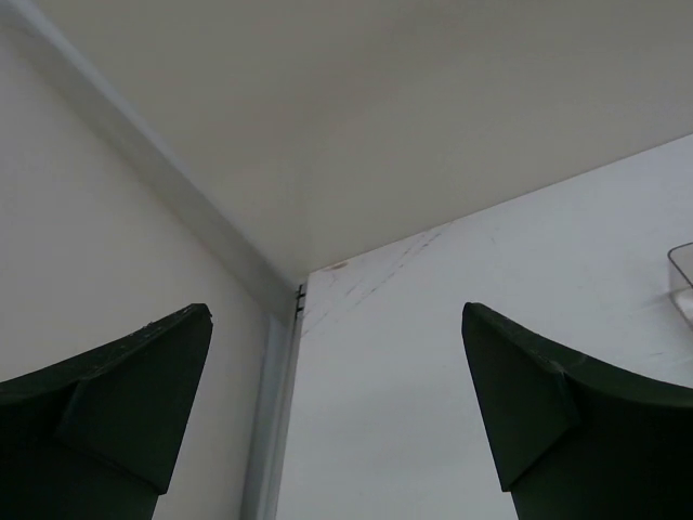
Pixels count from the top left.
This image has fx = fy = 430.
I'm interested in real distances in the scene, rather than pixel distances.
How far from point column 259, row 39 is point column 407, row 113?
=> 7 inches.
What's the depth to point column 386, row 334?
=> 21 inches.
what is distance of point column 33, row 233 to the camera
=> 16 inches.
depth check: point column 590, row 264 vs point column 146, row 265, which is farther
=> Point column 146, row 265.
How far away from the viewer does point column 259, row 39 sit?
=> 18 inches.
